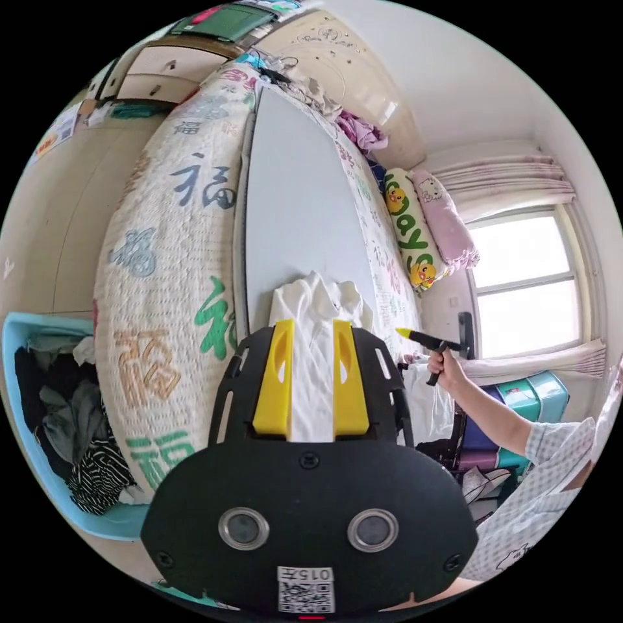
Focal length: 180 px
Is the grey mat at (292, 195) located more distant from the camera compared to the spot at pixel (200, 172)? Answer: yes
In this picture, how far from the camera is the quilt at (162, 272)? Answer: About 19 centimeters.
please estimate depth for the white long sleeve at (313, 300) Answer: About 34 centimeters.
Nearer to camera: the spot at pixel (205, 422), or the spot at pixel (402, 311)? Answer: It's the spot at pixel (205, 422).
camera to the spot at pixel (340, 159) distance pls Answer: 73 centimeters or so.
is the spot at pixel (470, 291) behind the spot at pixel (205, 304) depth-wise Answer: yes
